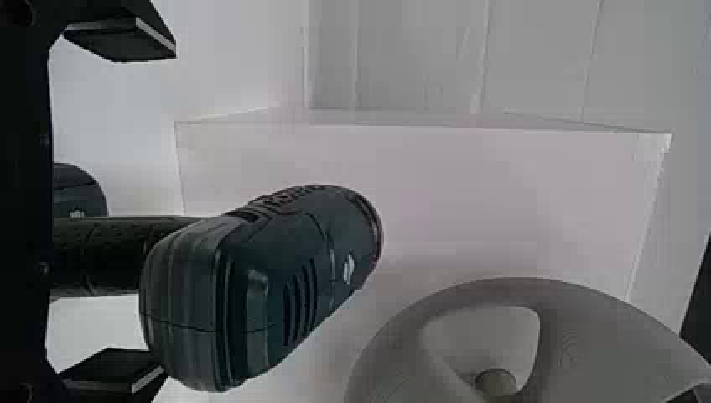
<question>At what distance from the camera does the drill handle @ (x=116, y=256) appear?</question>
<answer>0.125 metres</answer>
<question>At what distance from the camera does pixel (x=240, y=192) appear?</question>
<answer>0.317 metres</answer>
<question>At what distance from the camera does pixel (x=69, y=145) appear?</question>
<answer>0.205 metres</answer>
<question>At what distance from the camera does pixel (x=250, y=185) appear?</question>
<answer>0.315 metres</answer>
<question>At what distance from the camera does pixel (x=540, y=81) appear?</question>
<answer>0.819 metres</answer>
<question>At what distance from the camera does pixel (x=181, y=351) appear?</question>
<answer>0.085 metres</answer>
